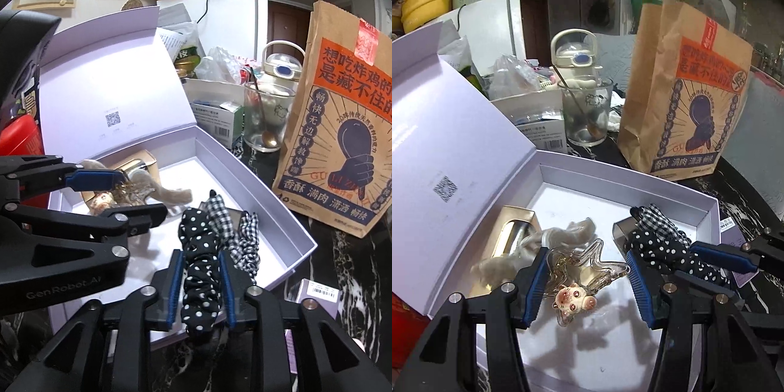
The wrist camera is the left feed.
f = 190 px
Operator: Checking: how far is the surface at (80, 135) from my camera right now? Answer in cm. No need to be exact. Number only.
Robot: 21
Operator: Please tell me the depth of the black polka-dot scrunchie at (199, 250) as seen from the camera. Answer in cm. No need to be exact. Number only.
Robot: 11
Operator: Next, the distance between the checked scrunchie at (244, 238) and the black polka-dot scrunchie at (199, 250). Answer in cm. No need to be exact. Number only.
Robot: 7
Operator: The surface at (283, 267) to the surface at (227, 259), how far? Answer in cm. No need to be exact. Number only.
Robot: 10
